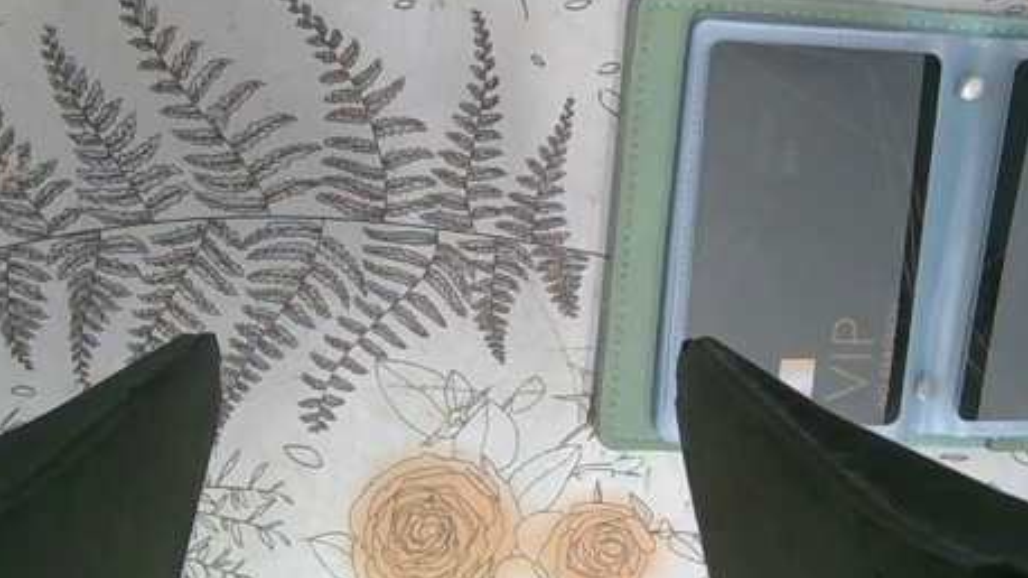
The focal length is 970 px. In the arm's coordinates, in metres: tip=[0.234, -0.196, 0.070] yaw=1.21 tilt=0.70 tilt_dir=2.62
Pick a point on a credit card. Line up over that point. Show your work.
Credit card: at (818, 115)
Spot straight below the gripper: (413, 266)
Gap right in the picture ≈ 0.088 m
Gap up in the picture ≈ 0.033 m
Picture right, in the arm's axes = (cos(yaw), sin(yaw)) = (cos(1.21), sin(1.21)) = (0.353, 0.936)
Picture up, in the arm's axes = (-sin(yaw), cos(yaw)) = (-0.936, 0.353)
Move = gap right × picture right + gap up × picture up = 0.088 × (0.353, 0.936) + 0.033 × (-0.936, 0.353) = (0.000, 0.094) m
Target = tip + move = (0.234, -0.196) + (0.000, 0.094) = (0.234, -0.102) m
Length of the move = √(0.000² + 0.094²) = 0.094 m
Lined up before moving (within 0.02 m)? 0.094 ≥ 0.02, so no
